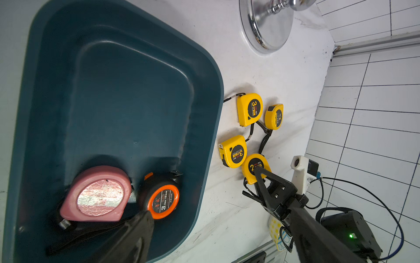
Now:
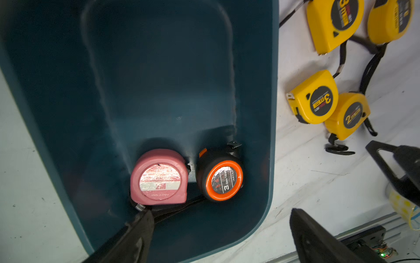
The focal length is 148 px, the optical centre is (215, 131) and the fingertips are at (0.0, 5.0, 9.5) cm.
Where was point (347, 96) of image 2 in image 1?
[251, 154]
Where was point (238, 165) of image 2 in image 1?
[177, 189]
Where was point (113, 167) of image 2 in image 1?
[50, 176]
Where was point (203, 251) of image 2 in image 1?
out of view
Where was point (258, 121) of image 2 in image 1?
[198, 159]
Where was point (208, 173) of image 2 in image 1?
[152, 193]
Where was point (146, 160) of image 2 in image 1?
[95, 174]
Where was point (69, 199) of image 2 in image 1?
[18, 200]
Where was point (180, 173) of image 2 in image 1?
[124, 191]
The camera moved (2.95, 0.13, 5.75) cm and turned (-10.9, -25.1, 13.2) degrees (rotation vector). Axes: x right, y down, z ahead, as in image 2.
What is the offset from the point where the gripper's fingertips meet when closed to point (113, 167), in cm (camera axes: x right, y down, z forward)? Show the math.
In image 1: (50, 176)
Lens distortion: small
Without the rotation = (50, 176) rotated by (10.9, 25.1, -13.2) degrees = (162, 158)
Disparity in x = 162 - 113 = 49 px
Pixels from centre = 162 - 215 = -53 px
Depth = (focal length · move right - pixels from centre · move ahead) / disparity = (148 · 2.95 - (-53) · 5.75) / 49 = (436.6 - (-304.75)) / 49 = 741.35 / 49 = 15.1 cm
Right of the camera ≈ -10.5 cm
Down from the camera ≈ 3.5 cm
From the fingertips = (right, down, depth) - fingertips = (-10.5, 3.5, 15.1) - (0.0, 5.0, 9.5) = (-10.5, -1.5, 5.6) cm
Between the fingers? no
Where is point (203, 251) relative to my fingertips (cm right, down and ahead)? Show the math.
In image 1: out of view, so can't triangulate
Estimated depth ≈ 15.1 cm
Right of the camera ≈ -1.3 cm
Down from the camera ≈ 11.5 cm
From the fingertips = (right, down, depth) - fingertips = (-1.3, 11.5, 15.1) - (0.0, 5.0, 9.5) = (-1.3, 6.5, 5.6) cm
Between the fingers? no
